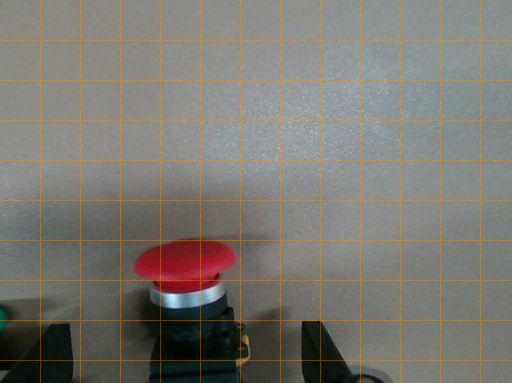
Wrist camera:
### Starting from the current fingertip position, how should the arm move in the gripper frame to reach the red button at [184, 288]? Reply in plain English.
The red button at [184, 288] is 0.0 centimetres to the left, 2.2 centimetres up and 1.1 centimetres back.

